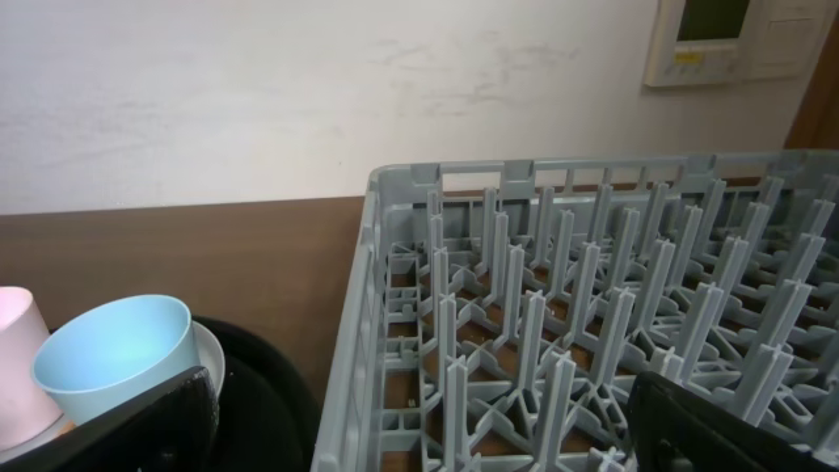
Input: Relative to my fingertips, how far to the side is the grey rack at <589, 302> (inches)? Round it.
Output: right: 5
Input: How far ahead, along the approach direction, is the grey rack at <589, 302> from the gripper fingers (inches)? Round it. Just the number.
Output: 8
